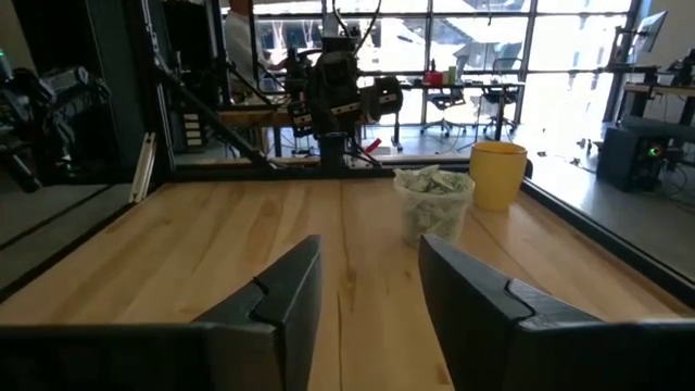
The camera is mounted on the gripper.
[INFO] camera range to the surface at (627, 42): 140.5 in.
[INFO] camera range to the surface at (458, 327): 3.2 in.
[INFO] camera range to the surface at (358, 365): 11.7 in.
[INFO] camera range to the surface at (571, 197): 112.7 in.
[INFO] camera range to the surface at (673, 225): 92.7 in.
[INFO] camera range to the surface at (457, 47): 170.6 in.
